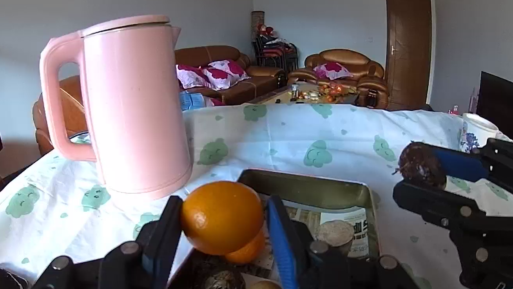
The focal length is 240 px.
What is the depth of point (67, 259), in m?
0.064
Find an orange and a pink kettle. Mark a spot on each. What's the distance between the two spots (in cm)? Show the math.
Orange: at (221, 215), depth ≈ 9.9 cm
Pink kettle: at (125, 59), depth ≈ 23.6 cm
Offset across the image ≈ 16.1 cm
Depth offset = 23.6 - 9.9 = 13.7 cm
Total distance = √(offset across the image² + depth offset²) = √(16.1² + 13.7²) = 21.1 cm
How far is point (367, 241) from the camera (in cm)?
19.0
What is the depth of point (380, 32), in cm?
316.1
